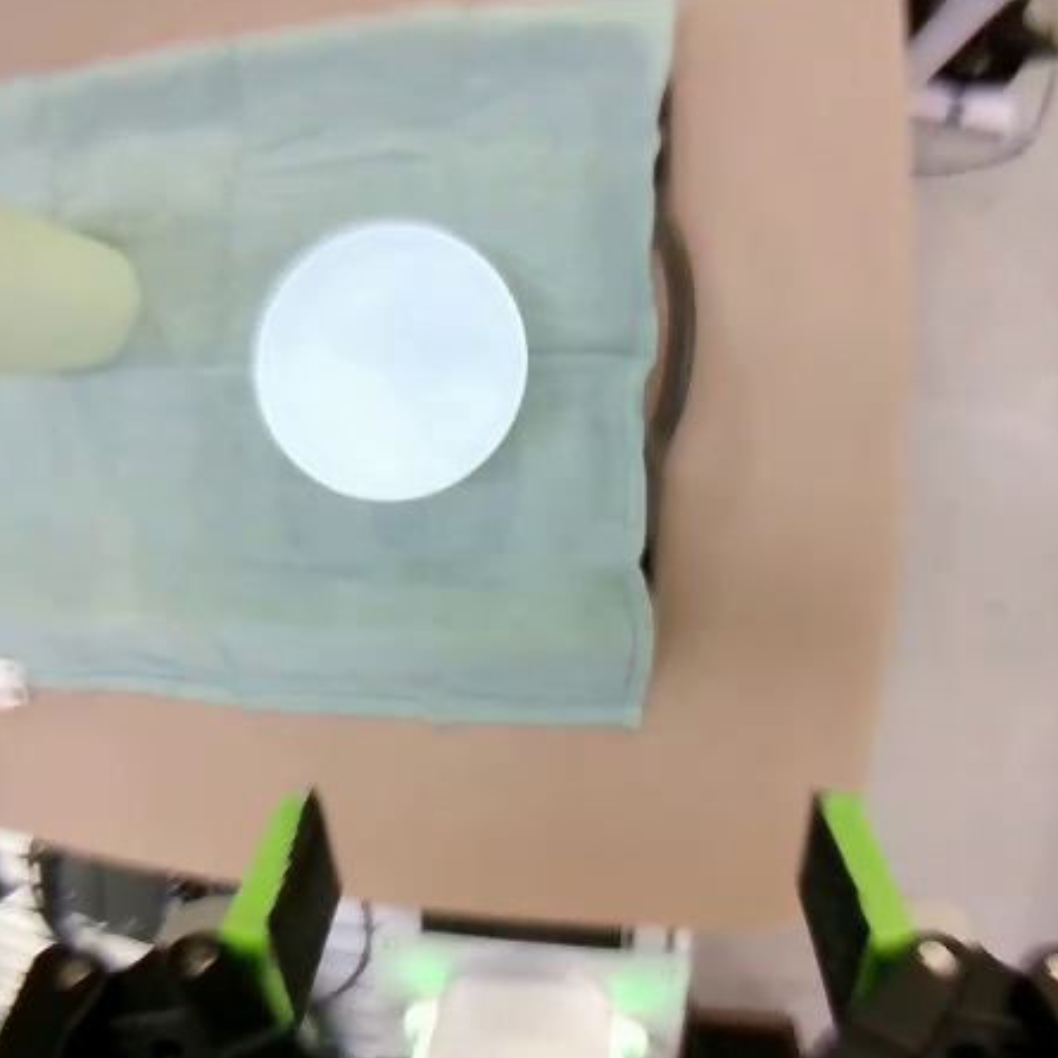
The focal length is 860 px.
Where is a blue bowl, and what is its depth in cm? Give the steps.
Location: (388, 357)
Edge pixels: (291, 460), (489, 261)
Apparent span = √((489 - 291)² + (460 - 261)²) = 281 px
Actual span ≈ 11.5 cm
Distance from the camera = focal length · actual span / apparent span = 860 · 11.5 / 281 = 35.2 cm
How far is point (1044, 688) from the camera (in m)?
1.304
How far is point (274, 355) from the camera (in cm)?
33.8
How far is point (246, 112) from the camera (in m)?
0.363
